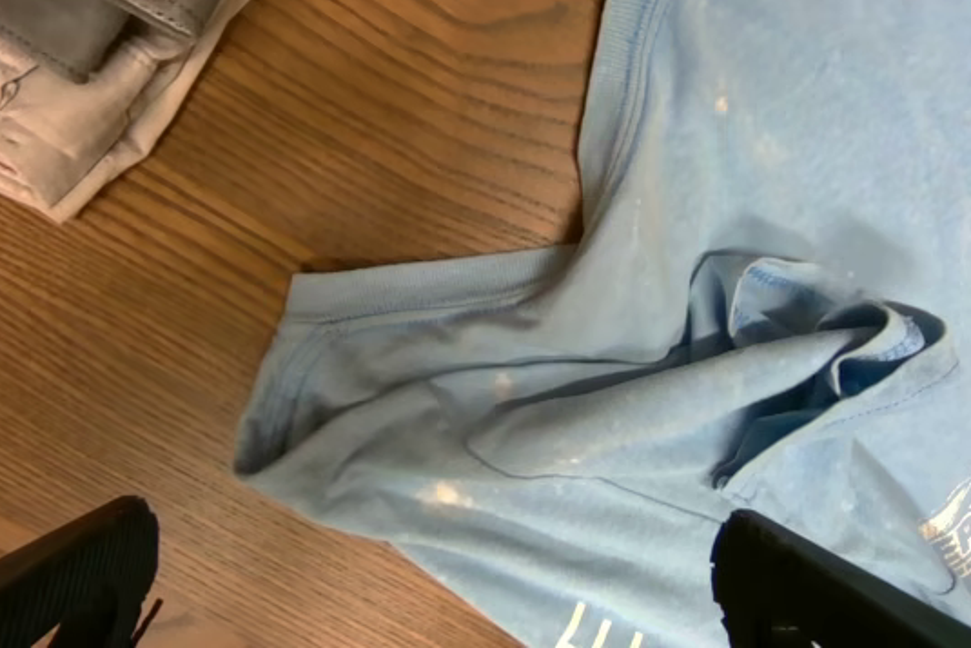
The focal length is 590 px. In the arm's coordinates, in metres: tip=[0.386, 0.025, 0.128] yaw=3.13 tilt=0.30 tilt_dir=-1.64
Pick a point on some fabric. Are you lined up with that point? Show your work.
Fabric: at (529, 409)
Going straight down, the gripper lands at: (430, 358)
Gap right in the picture ≈ 0.037 m
Gap up in the picture ≈ -0.018 m
Picture right, in the arm's axes = (cos(yaw), sin(yaw)) = (cos(3.13), sin(3.13)) = (-1.000, 0.012)
Picture up, in the arm's axes = (-sin(yaw), cos(yaw)) = (-0.012, -1.000)
Move = gap right × picture right + gap up × picture up = 0.037 × (-1.000, 0.012) + (-0.018) × (-0.012, -1.000) = (-0.037, 0.018) m
Goal = tip + move = (0.386, 0.025) + (-0.037, 0.018) = (0.349, 0.043) m
Length of the move = √((-0.037)² + 0.018²) = 0.041 m
Lined up (within 0.02 m)? 0.041 ≥ 0.02, so no
